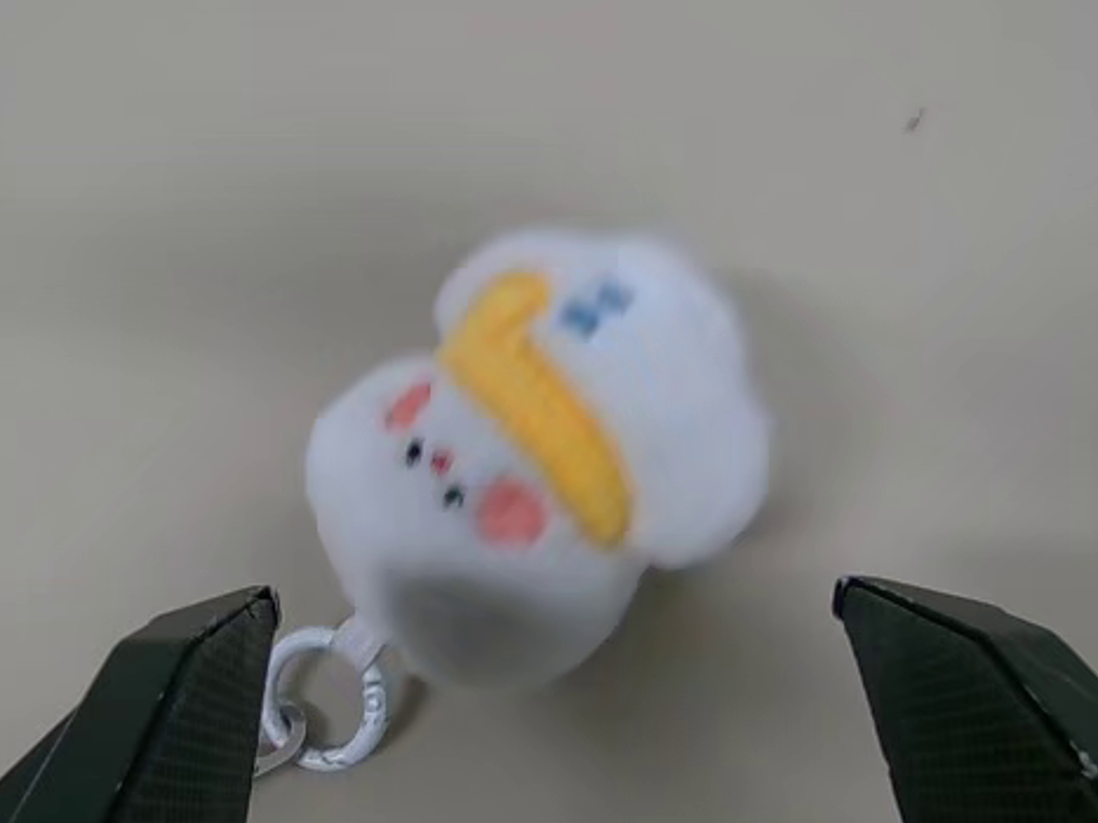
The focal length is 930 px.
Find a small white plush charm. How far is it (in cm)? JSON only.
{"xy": [525, 459], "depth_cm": 12.1}
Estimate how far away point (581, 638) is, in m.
0.130
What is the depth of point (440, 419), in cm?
12.6
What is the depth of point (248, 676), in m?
0.097
